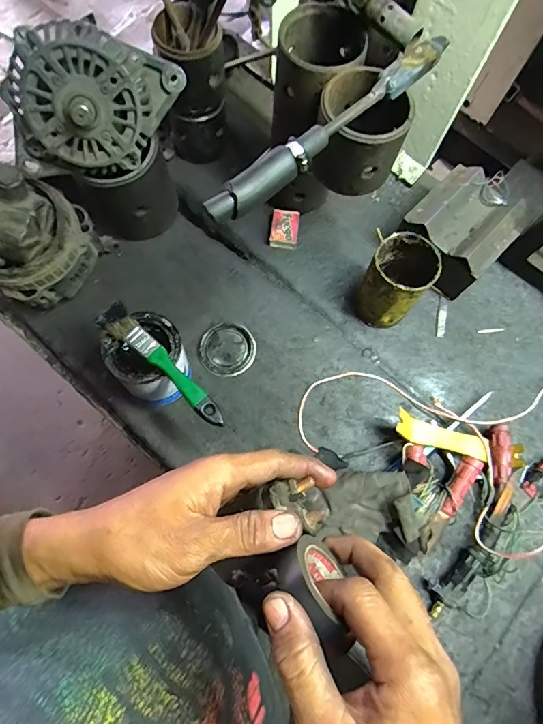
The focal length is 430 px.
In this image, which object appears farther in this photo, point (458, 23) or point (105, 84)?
point (458, 23)

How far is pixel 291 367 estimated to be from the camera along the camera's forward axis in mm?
574

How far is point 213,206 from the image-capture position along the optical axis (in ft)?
1.182

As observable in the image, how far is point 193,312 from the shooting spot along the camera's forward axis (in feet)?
1.965

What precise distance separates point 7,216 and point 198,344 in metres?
0.257

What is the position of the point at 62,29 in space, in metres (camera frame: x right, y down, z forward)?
(-0.193, -0.306, 0.395)

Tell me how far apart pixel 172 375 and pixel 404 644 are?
1.048ft

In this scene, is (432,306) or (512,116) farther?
(512,116)

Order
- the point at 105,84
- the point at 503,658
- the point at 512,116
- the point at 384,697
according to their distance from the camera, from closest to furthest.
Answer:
the point at 384,697 < the point at 105,84 < the point at 503,658 < the point at 512,116

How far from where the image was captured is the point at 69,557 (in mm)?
246

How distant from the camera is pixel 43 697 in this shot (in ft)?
0.694

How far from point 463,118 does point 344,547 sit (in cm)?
109.0

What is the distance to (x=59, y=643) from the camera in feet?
0.840

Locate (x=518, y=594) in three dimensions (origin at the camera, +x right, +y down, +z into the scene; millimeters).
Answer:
(288, 271, 501)

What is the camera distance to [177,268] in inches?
24.23

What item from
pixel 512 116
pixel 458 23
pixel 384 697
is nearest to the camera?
pixel 384 697

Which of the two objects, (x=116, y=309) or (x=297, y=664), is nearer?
(x=297, y=664)

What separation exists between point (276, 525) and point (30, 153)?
46.0 cm

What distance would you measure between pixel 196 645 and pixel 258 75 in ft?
2.588

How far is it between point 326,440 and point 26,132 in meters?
0.475

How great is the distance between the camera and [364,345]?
0.579 m

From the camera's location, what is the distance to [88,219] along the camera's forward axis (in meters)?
0.547

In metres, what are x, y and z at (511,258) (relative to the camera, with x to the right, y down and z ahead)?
(0.329, -0.141, 0.587)
